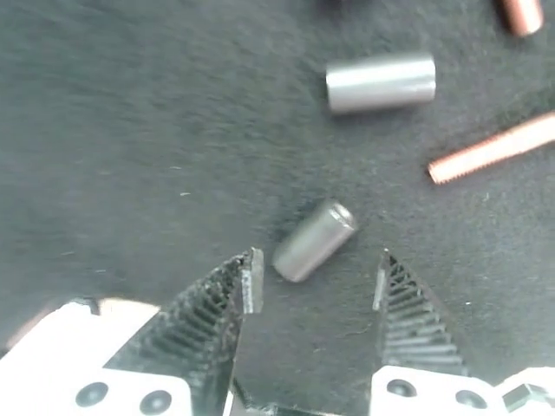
Check if the spot at pixel (532, 202) is closer to camera than the spot at pixel (268, 275).
Yes
The spot at pixel (486, 32) is it farther from camera than the spot at pixel (340, 229)?
No
Tell which is farther away: the spot at pixel (290, 317) or the spot at pixel (415, 235). Tell me briefly.
The farther one is the spot at pixel (290, 317).
I want to know how far the grey sleeve @ (314, 240) is from the camera. Tell me briefly.
It's roughly 6.9 inches from the lens.
Work out how far the spot at pixel (316, 130) is from the camera's viewpoint. Tell me briefly.
About 6.3 inches.
